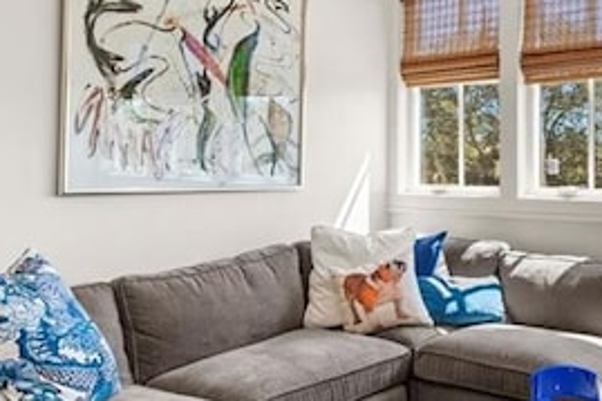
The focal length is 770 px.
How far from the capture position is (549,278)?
3361 millimetres

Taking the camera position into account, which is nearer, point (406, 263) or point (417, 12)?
point (406, 263)

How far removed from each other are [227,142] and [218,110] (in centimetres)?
15

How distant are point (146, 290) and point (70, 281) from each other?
1.09 ft

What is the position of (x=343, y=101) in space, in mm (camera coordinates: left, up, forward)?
(-245, 536, 4250)

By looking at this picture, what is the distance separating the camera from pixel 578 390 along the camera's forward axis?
1.88 metres

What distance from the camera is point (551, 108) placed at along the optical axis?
3.90m

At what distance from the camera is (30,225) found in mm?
3098

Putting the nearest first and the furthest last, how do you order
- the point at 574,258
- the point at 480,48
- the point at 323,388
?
the point at 323,388 → the point at 574,258 → the point at 480,48

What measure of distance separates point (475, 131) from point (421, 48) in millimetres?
585

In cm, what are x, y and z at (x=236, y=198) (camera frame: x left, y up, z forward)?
(29, 1, 376)

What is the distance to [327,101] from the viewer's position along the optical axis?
4160mm

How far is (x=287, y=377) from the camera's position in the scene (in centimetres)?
274

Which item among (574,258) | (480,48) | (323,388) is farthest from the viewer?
(480,48)

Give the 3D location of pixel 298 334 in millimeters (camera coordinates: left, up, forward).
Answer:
(-2, -571, 3316)

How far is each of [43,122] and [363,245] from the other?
141 cm

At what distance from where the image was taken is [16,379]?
2.27 meters

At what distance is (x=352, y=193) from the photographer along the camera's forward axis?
4.33 meters

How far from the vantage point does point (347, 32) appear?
428 centimetres

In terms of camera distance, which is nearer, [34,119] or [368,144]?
[34,119]

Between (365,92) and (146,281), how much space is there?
184 centimetres

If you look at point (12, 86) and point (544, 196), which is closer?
point (12, 86)

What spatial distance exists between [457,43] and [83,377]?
272 cm
